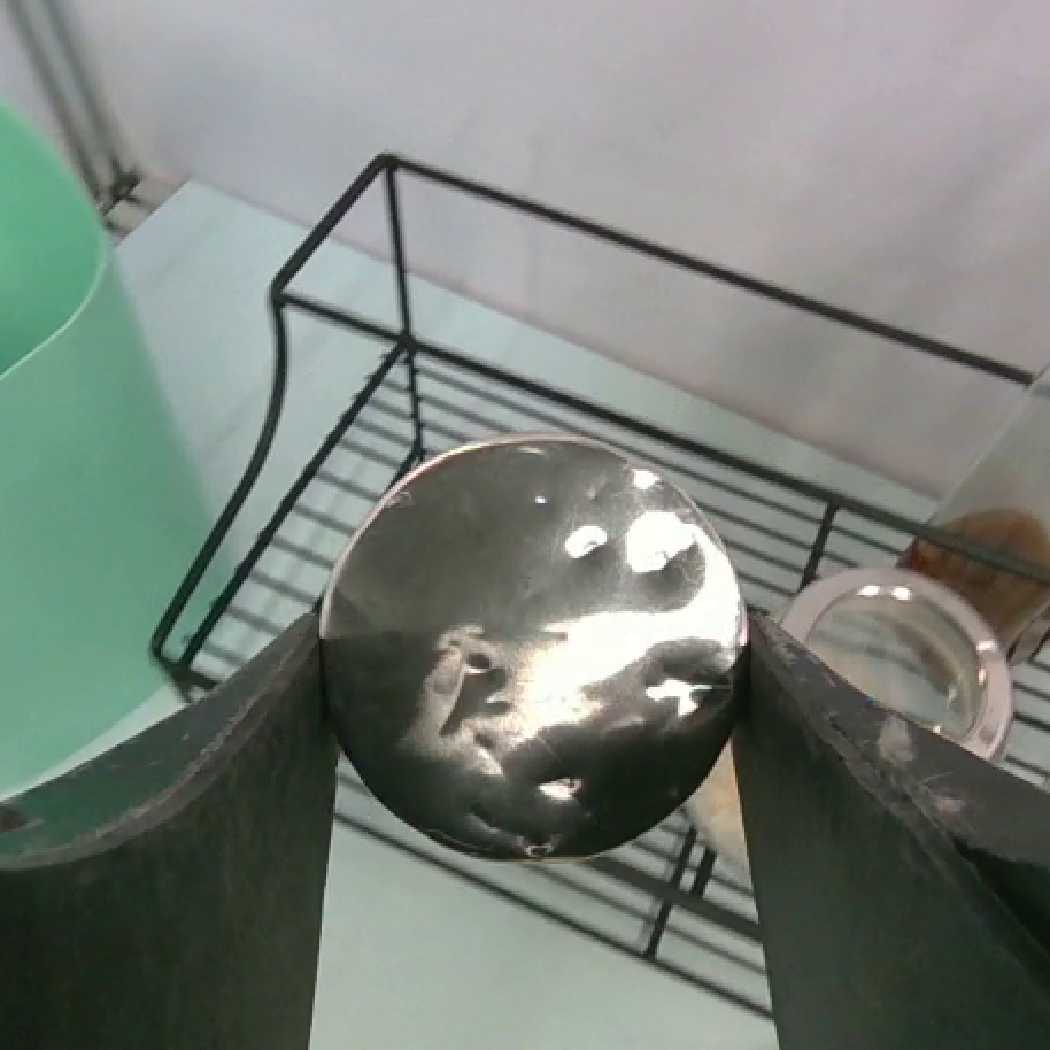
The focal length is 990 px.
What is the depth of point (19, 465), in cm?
33.0
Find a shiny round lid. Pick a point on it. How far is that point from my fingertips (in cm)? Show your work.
Where the fingertips would meet: at (540, 637), depth ≈ 14.9 cm
Shiny round lid: at (531, 610), depth ≈ 12.8 cm
Forward = object depth - fingertip depth = 12.8 - 14.9 = -2.1 cm
Right of the fingertips ≈ -0.1 cm
Down from the fingertips ≈ -0.6 cm
Distance = √(forward² + right² + down²) = √((-2.1)² + (-0.1)² + (-0.6)²) = 2.2 cm
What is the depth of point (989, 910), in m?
0.061
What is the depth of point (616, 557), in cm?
13.0
